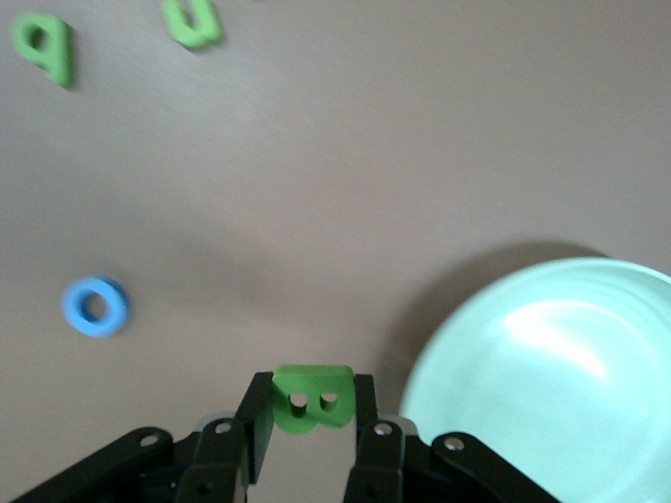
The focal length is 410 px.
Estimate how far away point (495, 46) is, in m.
0.222
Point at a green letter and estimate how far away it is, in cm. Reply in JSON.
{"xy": [206, 31], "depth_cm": 20.7}
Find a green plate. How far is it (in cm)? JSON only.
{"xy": [548, 367], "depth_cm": 24.2}
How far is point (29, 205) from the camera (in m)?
0.224
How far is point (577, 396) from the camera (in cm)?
24.5
